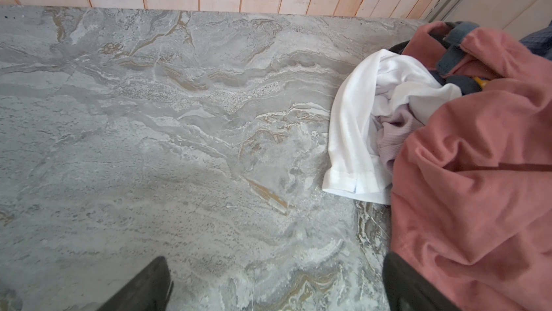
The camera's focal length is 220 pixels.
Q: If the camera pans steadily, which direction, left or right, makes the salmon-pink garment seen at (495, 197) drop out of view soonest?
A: left
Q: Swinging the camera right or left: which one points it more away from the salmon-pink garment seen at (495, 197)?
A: left
